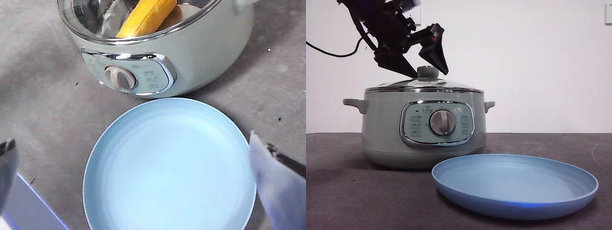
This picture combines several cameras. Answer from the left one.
> In which lateral direction, left or right, does the plate at (171, 175) sit relative to the gripper?
right
> Based on this wrist cam shot, is the steamer at (190, 62) left of where the TCP is now?
no
> From the camera's perspective on the wrist, up or down to point at the plate at (171, 175)?
down
> Need to know: does aligning with the yellow corn at (149, 9) require a leftward move of the jaws?
no
> Depth estimate for the steamer at (190, 62), please. In inches, please. Digits only.
15.1
> What's the depth to the plate at (171, 175)? In inches, please. Digits only.
15.6
